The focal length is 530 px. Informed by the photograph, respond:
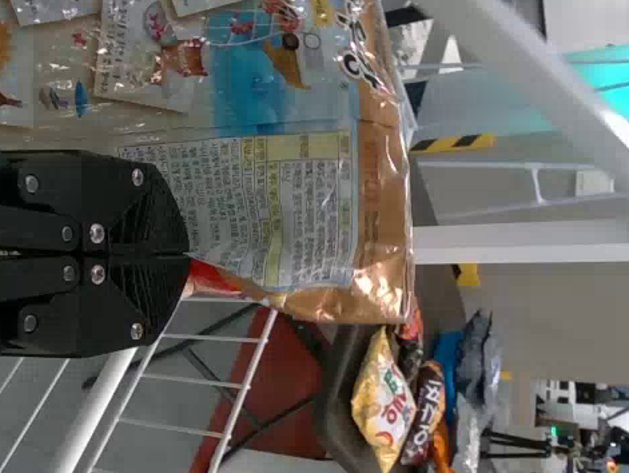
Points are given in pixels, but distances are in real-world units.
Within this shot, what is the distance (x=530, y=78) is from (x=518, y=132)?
1825 mm

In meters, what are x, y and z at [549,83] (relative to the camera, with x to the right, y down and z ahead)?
(0.082, -0.054, 0.178)

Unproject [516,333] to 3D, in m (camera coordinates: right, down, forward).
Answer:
(0.746, 0.360, 1.881)

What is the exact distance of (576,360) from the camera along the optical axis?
1876mm

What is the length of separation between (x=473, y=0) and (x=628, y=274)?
161.1cm

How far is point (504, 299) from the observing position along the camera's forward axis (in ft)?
5.809

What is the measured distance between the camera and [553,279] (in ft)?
5.313

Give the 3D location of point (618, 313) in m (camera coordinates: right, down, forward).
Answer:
(0.990, 0.251, 1.618)

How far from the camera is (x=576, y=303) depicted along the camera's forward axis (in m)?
1.659

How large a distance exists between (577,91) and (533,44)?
0.078ft

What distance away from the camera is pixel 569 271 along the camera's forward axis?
61.84 inches

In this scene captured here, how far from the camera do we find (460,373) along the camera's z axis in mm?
1318

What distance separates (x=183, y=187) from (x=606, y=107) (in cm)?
15.4

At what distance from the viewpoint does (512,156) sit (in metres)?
1.802

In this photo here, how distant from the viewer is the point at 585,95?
0.179m

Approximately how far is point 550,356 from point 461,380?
2.587 ft

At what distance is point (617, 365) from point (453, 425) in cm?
94.8

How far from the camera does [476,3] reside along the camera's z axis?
164mm
